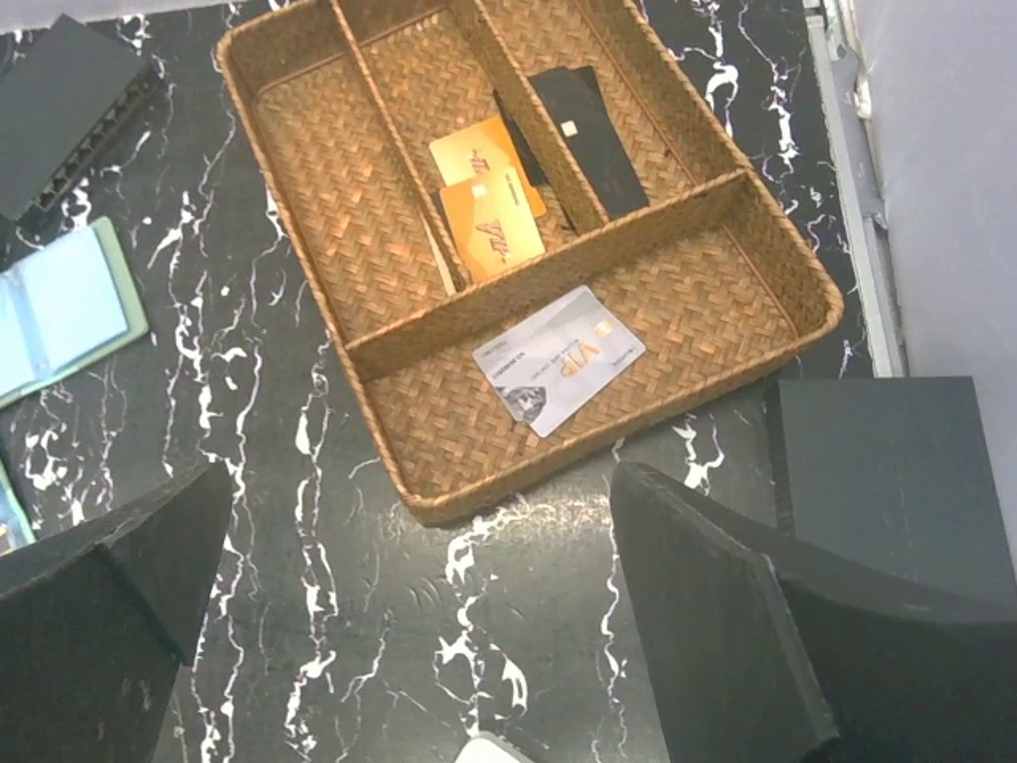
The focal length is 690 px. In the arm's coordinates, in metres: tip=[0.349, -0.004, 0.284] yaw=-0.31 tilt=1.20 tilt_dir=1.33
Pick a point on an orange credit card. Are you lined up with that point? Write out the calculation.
Orange credit card: at (475, 150)
Going straight down, the gripper lands at: (498, 566)
Offset right in the image ≈ -0.004 m
Offset up in the image ≈ 0.279 m
Image right, in the arm's axes = (cos(yaw), sin(yaw)) = (cos(-0.31), sin(-0.31)) = (0.952, -0.305)
Image up, in the arm's axes = (-sin(yaw), cos(yaw)) = (0.305, 0.952)
Move = offset right * image right + offset up * image up = -0.004 * (0.952, -0.305) + 0.279 * (0.305, 0.952) = (0.081, 0.267) m
Target = tip + move = (0.349, -0.004) + (0.081, 0.267) = (0.430, 0.263) m
Length of the move = sqrt(0.081^2 + 0.267^2) = 0.279 m
Lined up (within 0.02 m)? 0.279 >= 0.02, so no
